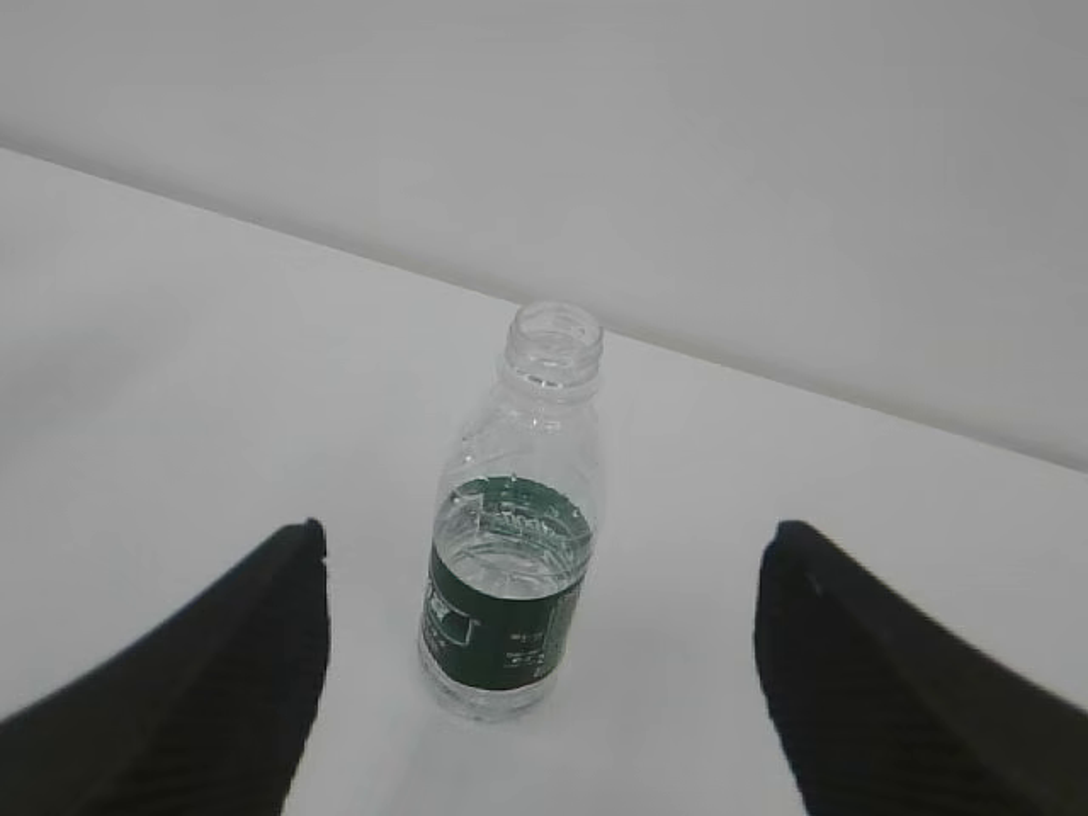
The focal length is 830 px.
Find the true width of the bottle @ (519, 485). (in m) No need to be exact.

Approximately 0.06 m.

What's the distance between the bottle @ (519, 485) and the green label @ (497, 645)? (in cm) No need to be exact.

Approximately 7 cm.

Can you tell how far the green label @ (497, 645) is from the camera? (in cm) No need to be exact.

Approximately 30 cm.

